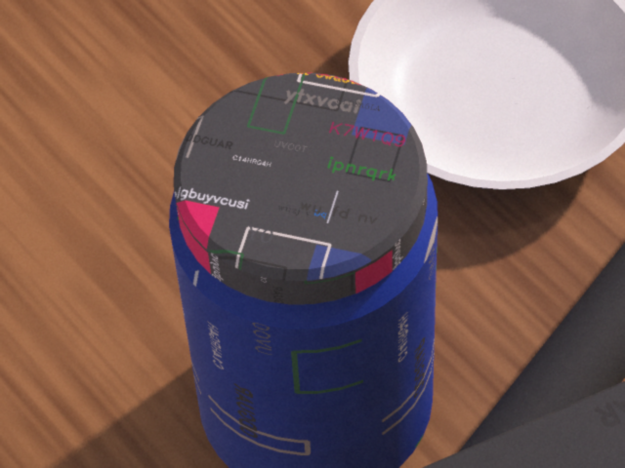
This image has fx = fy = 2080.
how far is it the jar @ (308,274) to the spot at (34,261)
Measure in centimeters. Reply in plain English.
The distance of the jar @ (308,274) from the spot at (34,261) is about 17cm.
How far away does the spot at (156,271) sit from the point where this was shot in centimeters? Reply in plain English.
The photo places the spot at (156,271) at a depth of 65cm.
Camera-to-spot at (442,315) range in centimeters? Reply in plain English.
The spot at (442,315) has a depth from the camera of 63cm.
Relative to the camera, is the jar @ (308,274) farther off than the bowl @ (500,83)? (yes/no)
No
Are the camera and the spot at (34,261) separated by more than 38cm? (yes/no)
Yes
